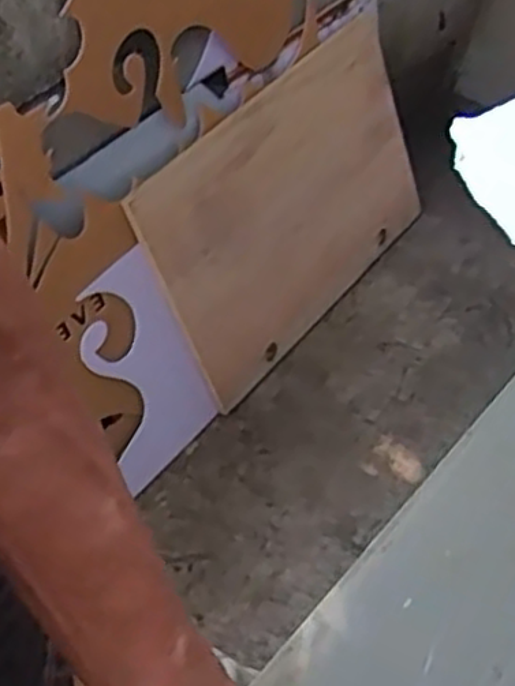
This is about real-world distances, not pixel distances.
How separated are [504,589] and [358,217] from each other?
101.7 centimetres

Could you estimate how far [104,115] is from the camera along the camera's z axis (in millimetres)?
1123

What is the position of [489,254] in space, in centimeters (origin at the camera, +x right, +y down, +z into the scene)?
(43.9, -17.0, 164.2)

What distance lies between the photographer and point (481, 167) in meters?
0.691

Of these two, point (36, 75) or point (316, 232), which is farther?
point (316, 232)

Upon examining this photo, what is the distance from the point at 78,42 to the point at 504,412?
0.738 metres

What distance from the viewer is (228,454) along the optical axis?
4.632 feet

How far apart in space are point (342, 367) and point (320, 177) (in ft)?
1.084

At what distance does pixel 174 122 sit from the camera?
1.250 m

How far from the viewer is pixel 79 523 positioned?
0.313 metres

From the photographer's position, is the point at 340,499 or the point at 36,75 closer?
the point at 36,75

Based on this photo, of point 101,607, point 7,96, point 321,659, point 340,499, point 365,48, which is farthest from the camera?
point 365,48

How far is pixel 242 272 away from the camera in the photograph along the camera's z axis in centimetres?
137.5

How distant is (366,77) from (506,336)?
1.670 ft

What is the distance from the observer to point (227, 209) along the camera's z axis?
4.386ft

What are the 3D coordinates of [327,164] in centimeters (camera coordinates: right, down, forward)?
(11.6, -29.8, 142.8)

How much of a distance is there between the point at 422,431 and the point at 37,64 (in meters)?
0.811

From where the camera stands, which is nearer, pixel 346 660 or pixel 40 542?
pixel 40 542

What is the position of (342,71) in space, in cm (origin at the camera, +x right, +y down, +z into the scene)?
(14.4, -46.4, 145.4)

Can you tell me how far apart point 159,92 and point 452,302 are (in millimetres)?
695

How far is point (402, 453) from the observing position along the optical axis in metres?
1.394

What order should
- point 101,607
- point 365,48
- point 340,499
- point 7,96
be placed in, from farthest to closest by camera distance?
1. point 365,48
2. point 340,499
3. point 7,96
4. point 101,607

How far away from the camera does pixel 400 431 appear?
141.9cm
